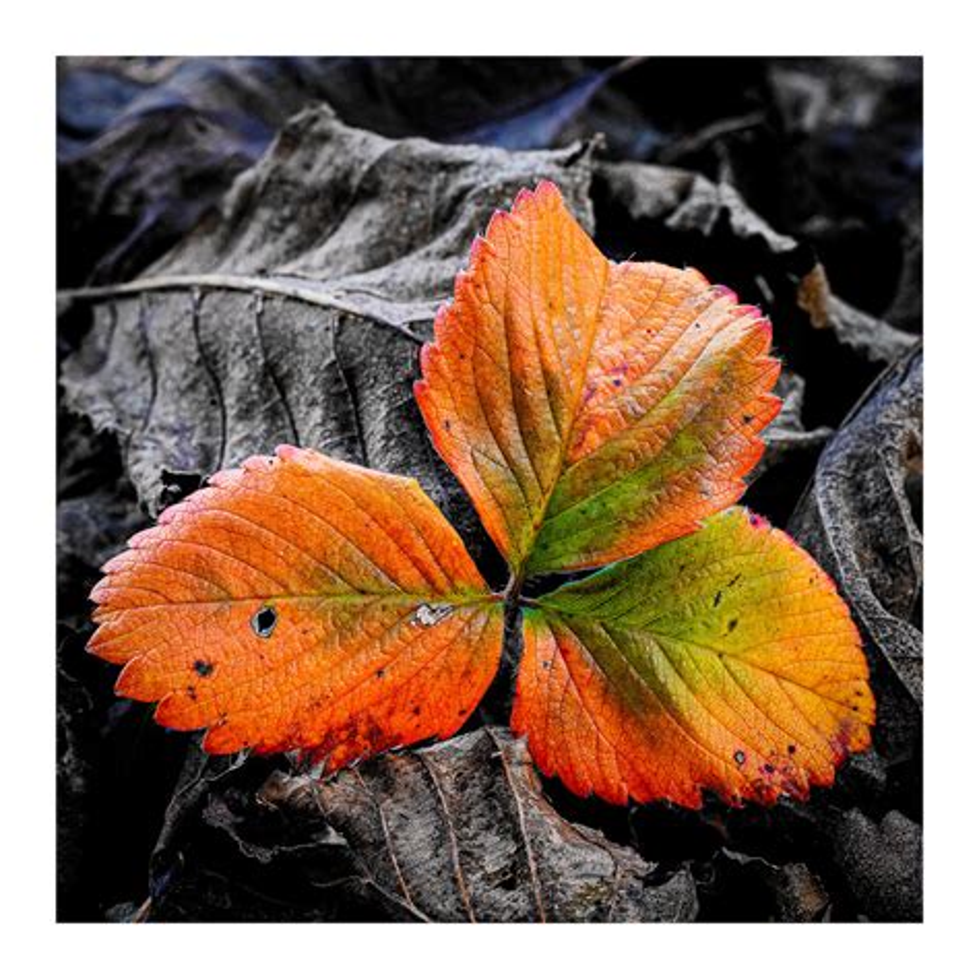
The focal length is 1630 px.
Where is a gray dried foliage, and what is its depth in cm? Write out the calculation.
Location: (480, 839)
Edges: (273, 777), (695, 905)
Size in the image = √((695 - 273)² + (905 - 777)²) = 441 px
Actual size ≈ 5.0 cm
Distance = focal length · actual size / size in the image = 1630 · 5.0 / 441 = 18.5 cm
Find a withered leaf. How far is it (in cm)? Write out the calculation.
Location: (298, 306)
Edges: (116, 434), (583, 149)
Size in the image = √((583 - 116)² + (434 - 149)²) = 547 px
Actual size ≈ 7.5 cm
Distance = focal length · actual size / size in the image = 1630 · 7.5 / 547 = 22.3 cm
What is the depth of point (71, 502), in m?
0.23
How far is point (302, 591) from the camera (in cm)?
18.3
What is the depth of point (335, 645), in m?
0.18
